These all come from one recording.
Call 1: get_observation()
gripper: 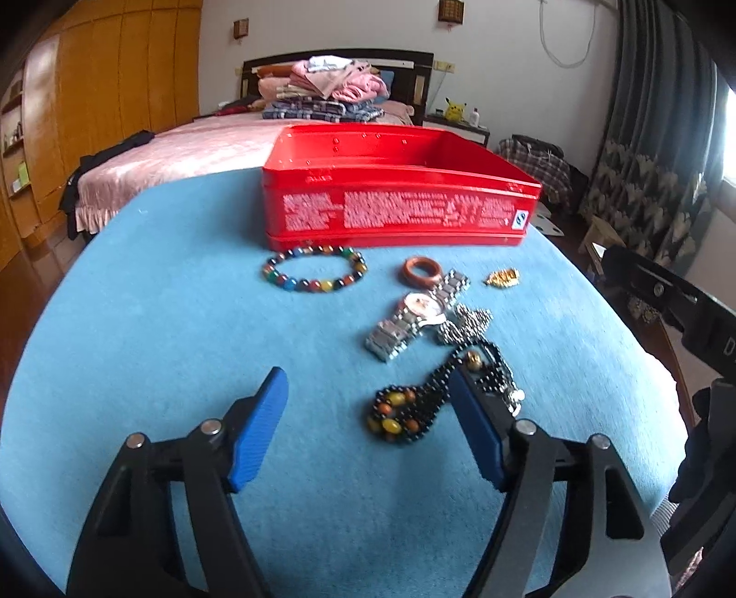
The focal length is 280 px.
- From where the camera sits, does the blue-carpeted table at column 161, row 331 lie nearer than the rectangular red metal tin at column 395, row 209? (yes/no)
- Yes.
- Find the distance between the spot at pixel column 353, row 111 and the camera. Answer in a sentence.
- The camera is 1128 millimeters from the spot at pixel column 353, row 111.
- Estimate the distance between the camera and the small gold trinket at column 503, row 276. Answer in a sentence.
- The camera is 204 millimeters from the small gold trinket at column 503, row 276.
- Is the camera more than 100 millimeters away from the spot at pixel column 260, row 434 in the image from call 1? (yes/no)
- No.
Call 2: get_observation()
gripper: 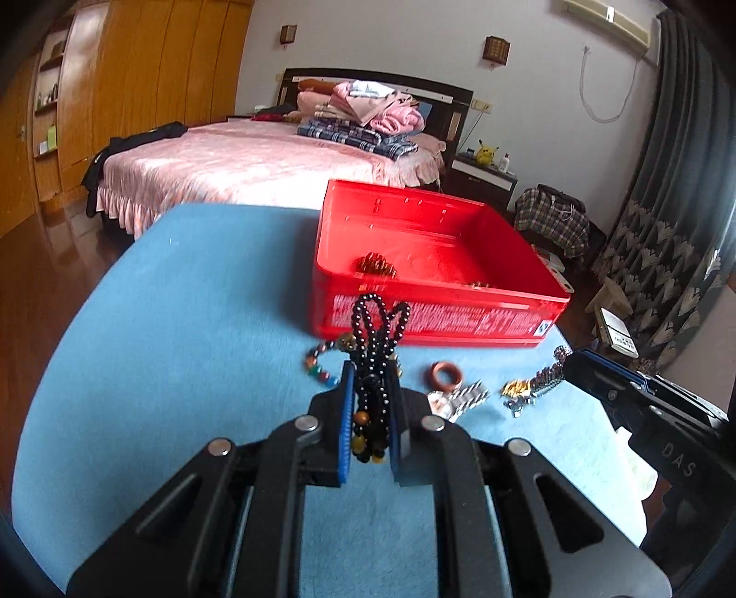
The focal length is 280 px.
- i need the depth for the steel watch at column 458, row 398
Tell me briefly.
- Estimated at 199 millimeters.
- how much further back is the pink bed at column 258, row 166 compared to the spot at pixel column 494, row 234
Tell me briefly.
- 358 millimeters more distance.
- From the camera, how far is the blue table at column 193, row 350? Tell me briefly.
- Roughly 191 millimeters.
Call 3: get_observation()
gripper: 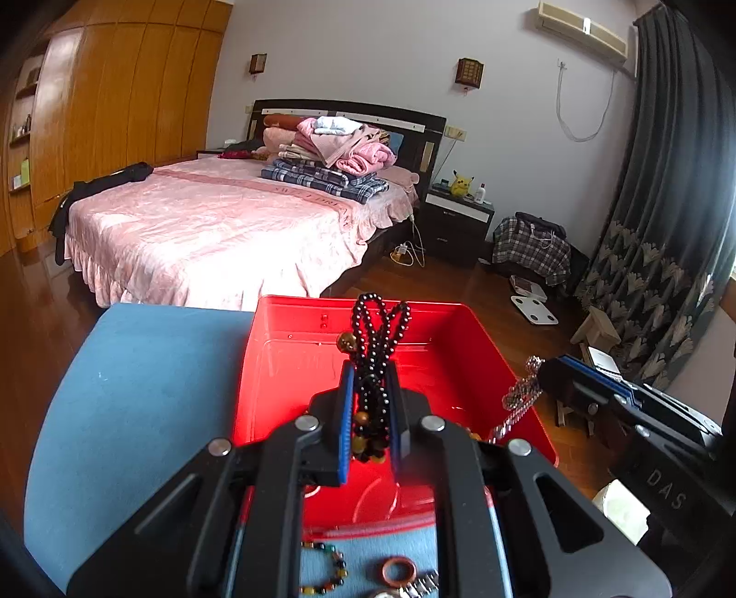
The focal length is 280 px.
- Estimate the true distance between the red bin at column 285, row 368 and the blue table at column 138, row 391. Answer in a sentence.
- I get 173 millimeters.
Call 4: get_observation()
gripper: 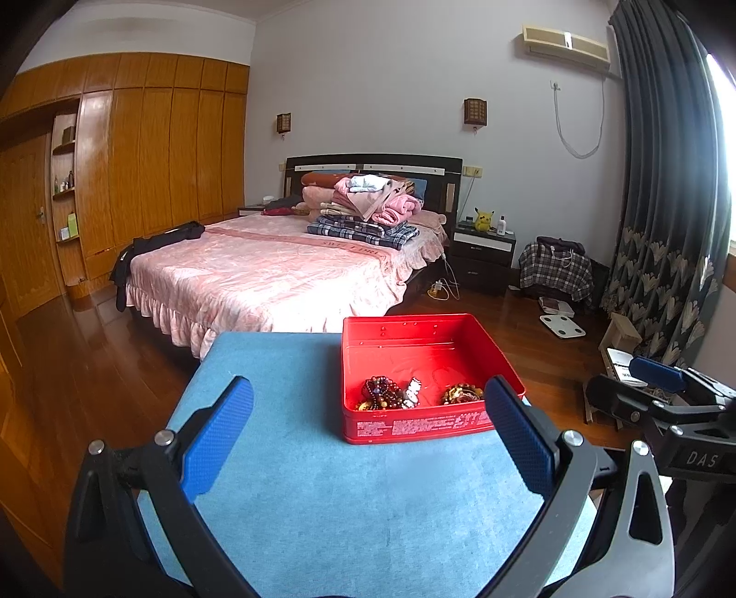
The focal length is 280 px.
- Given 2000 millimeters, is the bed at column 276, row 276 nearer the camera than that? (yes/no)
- Yes.
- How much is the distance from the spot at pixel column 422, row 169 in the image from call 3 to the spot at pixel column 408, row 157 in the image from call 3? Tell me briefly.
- About 151 millimeters, straight-line.
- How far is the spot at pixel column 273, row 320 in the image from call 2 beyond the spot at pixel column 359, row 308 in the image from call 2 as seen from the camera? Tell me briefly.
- Roughly 102 millimeters farther from the camera.
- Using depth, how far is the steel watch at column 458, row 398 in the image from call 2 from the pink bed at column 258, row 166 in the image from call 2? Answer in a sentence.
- It comes to 817 millimeters.
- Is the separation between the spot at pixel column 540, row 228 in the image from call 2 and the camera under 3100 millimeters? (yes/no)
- Yes.
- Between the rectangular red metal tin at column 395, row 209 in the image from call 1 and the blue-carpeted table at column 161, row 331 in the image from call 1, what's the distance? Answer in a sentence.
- I'd say 186 millimeters.
